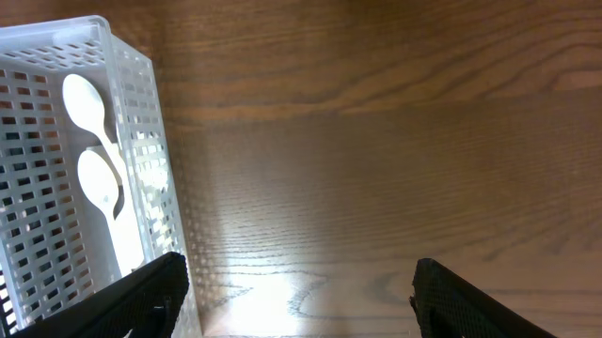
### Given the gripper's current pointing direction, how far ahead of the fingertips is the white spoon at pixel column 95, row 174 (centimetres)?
approx. 20.4 cm

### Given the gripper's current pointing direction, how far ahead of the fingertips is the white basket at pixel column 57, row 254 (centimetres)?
approx. 15.8 cm

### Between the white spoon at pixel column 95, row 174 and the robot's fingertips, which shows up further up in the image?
the white spoon at pixel column 95, row 174

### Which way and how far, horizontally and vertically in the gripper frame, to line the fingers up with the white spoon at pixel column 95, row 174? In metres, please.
left: 0.207 m, down: 0.063 m

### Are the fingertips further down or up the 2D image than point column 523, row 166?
down

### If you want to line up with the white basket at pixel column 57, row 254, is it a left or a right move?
left

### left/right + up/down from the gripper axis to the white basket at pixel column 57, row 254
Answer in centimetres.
left: 23.4 cm, down: 12.8 cm

